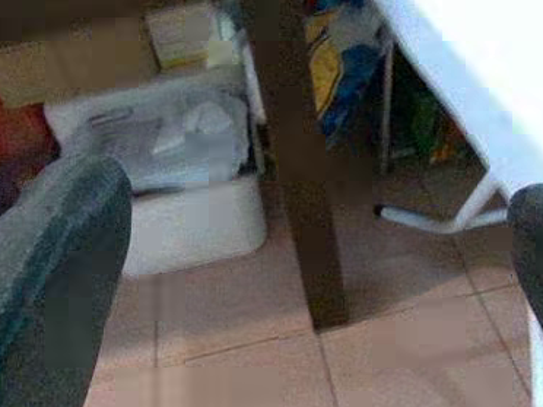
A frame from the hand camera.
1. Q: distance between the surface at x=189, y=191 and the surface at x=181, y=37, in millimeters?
About 324 millimeters
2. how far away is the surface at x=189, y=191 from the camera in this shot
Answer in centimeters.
About 99.3 centimeters
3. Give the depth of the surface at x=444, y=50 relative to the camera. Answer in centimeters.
About 28.1 centimeters
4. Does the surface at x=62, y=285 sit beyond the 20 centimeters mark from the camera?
No
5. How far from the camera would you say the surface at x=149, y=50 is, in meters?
About 1.098 meters
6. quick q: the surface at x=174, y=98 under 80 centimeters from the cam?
No
